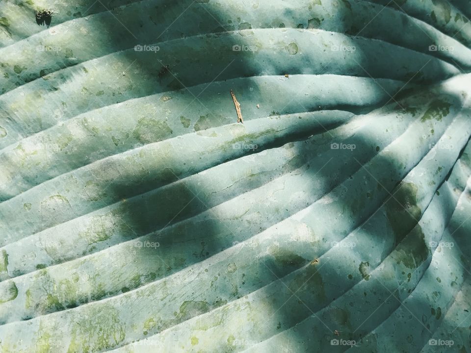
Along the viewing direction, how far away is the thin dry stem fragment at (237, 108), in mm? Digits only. 342
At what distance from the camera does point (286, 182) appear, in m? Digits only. 0.345
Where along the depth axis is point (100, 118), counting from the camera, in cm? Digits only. 33.1
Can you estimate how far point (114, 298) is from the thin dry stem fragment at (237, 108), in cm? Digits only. 10.2
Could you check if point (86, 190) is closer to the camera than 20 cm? no
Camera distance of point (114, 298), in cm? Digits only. 32.9
